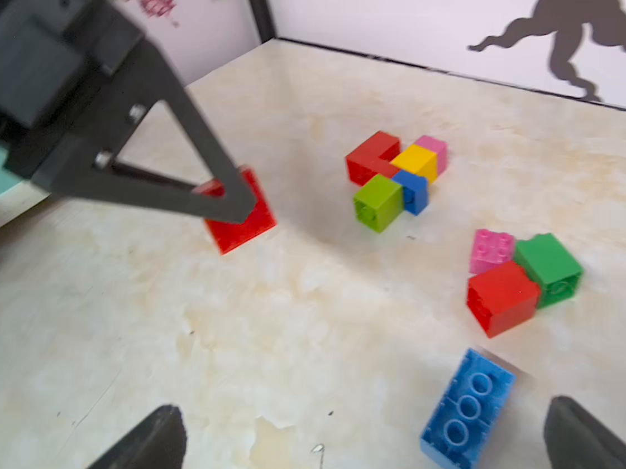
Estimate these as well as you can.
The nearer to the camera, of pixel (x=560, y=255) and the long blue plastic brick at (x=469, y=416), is the long blue plastic brick at (x=469, y=416).
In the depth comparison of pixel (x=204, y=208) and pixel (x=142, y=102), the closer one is pixel (x=142, y=102).
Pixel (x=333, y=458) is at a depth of 24.9 cm.
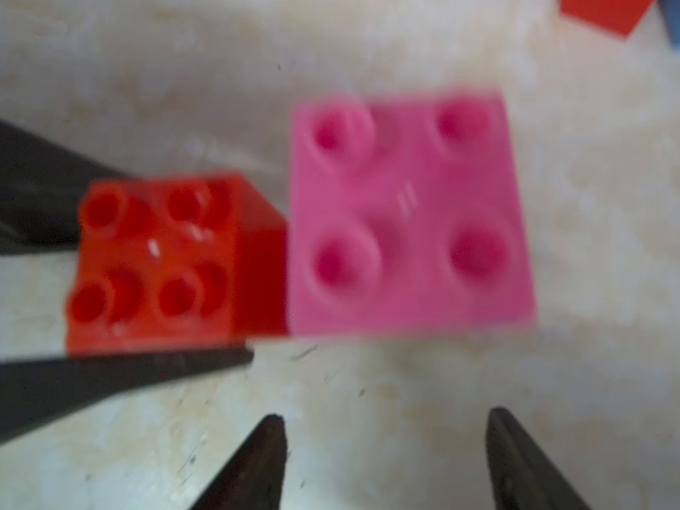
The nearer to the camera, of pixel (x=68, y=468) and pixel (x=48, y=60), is pixel (x=68, y=468).
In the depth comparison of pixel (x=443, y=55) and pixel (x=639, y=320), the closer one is pixel (x=639, y=320).
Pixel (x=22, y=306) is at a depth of 19.2 cm.
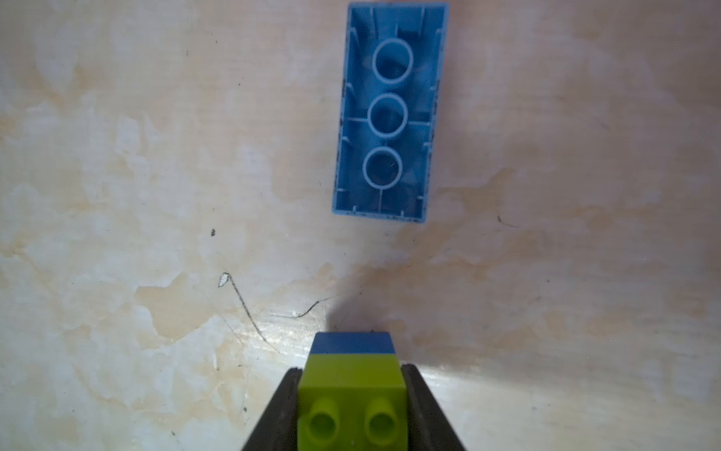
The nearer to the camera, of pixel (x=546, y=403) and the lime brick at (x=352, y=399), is the lime brick at (x=352, y=399).
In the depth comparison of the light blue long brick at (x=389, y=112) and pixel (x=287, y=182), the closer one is the light blue long brick at (x=389, y=112).
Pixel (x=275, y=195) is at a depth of 12.4 cm.
